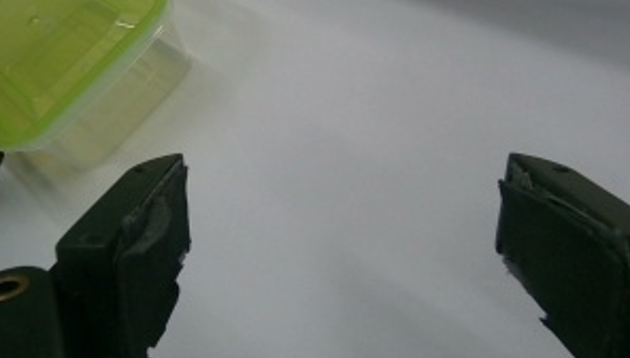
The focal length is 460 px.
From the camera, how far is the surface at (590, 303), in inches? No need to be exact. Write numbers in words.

Three inches.

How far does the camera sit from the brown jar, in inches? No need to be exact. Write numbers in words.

Brown jar not visible.

